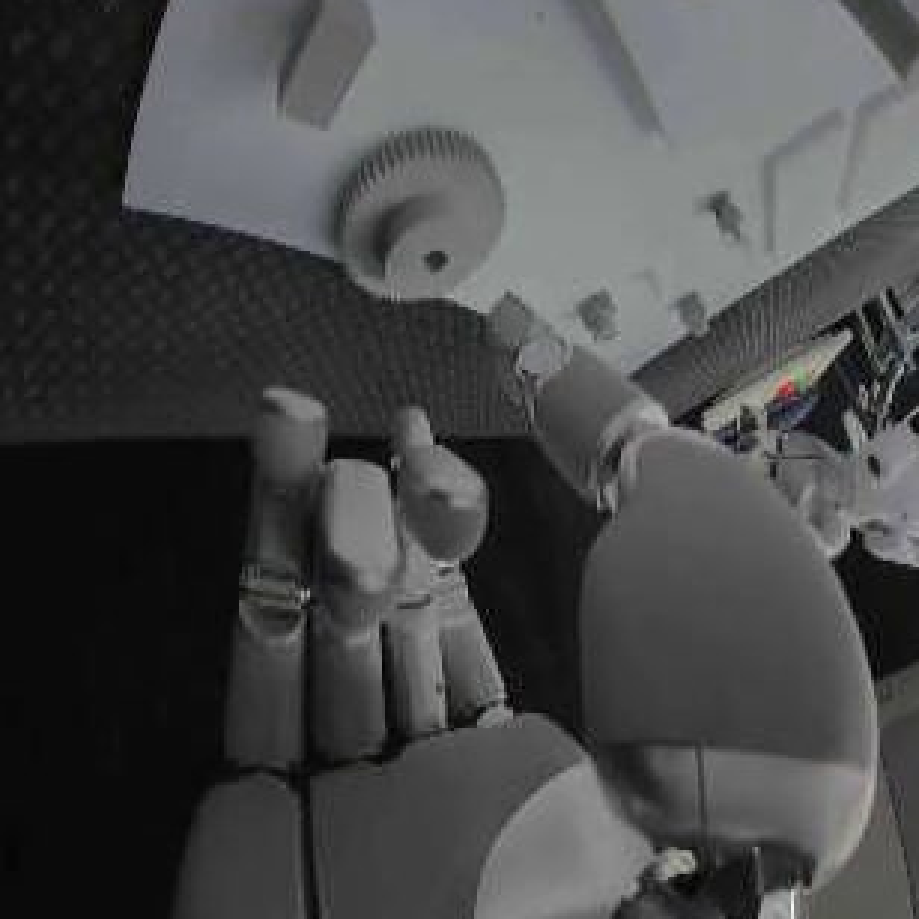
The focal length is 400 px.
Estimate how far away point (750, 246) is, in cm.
23.5
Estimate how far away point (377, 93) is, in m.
0.09
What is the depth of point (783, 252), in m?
0.25
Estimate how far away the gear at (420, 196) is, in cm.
11.5
